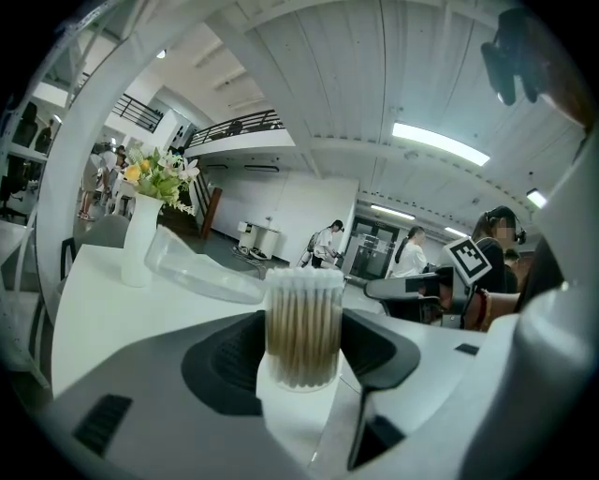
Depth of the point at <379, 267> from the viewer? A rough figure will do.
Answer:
Roughly 483 cm
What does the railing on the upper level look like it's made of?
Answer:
Dark metal
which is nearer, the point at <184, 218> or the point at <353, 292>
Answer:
The point at <184, 218>
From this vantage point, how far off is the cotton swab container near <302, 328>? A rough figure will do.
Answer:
Roughly 7 cm
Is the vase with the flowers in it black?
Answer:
No, the vase is white.
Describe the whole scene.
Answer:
A gripper holds a clear container of cotton swabs over a white table, with a clear plastic piece and a vase of flowers nearby. Behind it is a large, bright indoor space with several people, a white ceiling with strip lights and a railed upper level.
